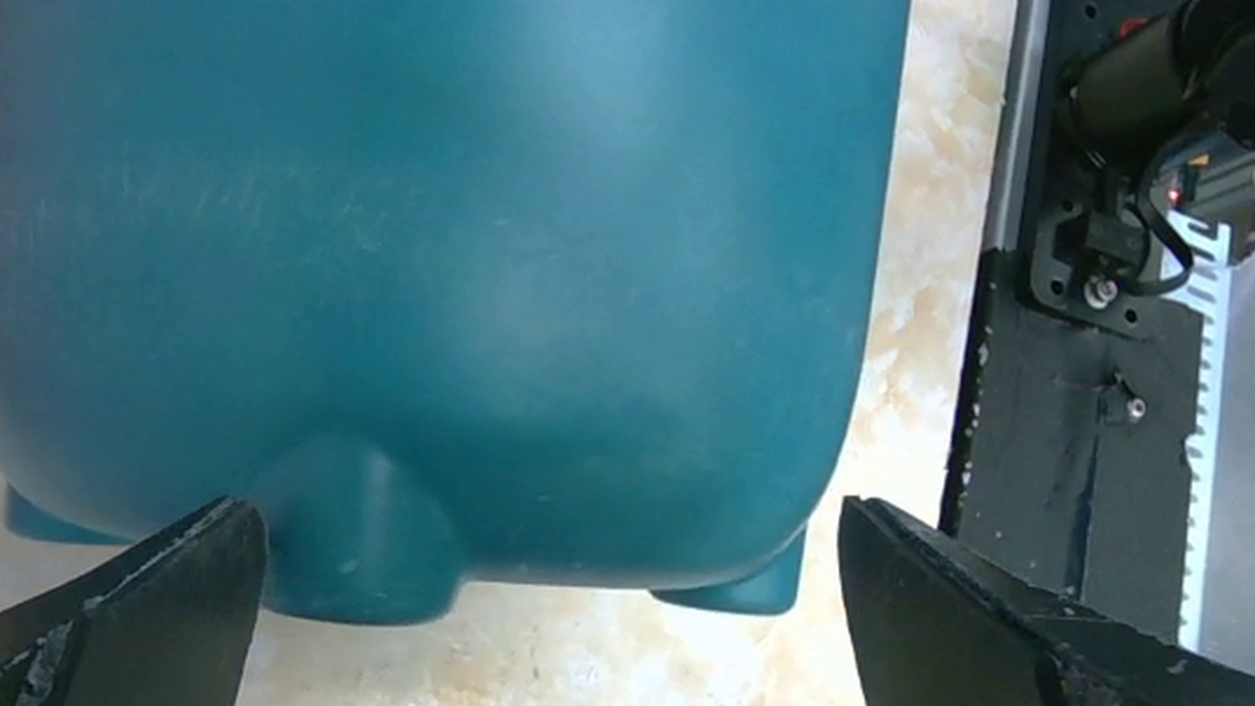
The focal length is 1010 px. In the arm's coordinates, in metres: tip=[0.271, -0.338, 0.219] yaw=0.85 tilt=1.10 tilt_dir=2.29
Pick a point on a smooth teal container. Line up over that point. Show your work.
Smooth teal container: at (438, 92)
Spot straight below the gripper: (502, 541)
Error right in the picture ~ -0.018 m
Error up in the picture ~ 0.068 m
Picture right, in the arm's axes = (cos(yaw), sin(yaw)) = (cos(0.85), sin(0.85)) = (0.660, 0.751)
Picture up, in the arm's axes = (-sin(yaw), cos(yaw)) = (-0.751, 0.660)
Move = error right * picture right + error up * picture up = -0.018 * (0.660, 0.751) + 0.068 * (-0.751, 0.660) = (-0.063, 0.031) m
Goal = tip + move = (0.271, -0.338) + (-0.063, 0.031) = (0.208, -0.307) m
Length of the move = sqrt((-0.063)**2 + 0.031**2) = 0.070 m
Lined up already (within 0.02 m)? 0.070 >= 0.02, so no
